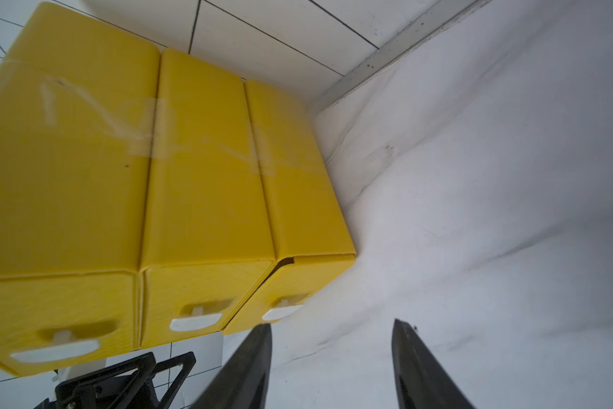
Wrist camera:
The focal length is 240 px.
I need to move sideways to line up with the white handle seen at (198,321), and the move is 10.8 centimeters left.
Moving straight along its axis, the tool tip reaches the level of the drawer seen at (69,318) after 2.8 centimeters.
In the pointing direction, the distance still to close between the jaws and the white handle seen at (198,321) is 6.8 centimeters.
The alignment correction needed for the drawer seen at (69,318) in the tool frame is 14.8 centimeters left and 2.6 centimeters down.
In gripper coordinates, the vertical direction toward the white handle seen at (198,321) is down.
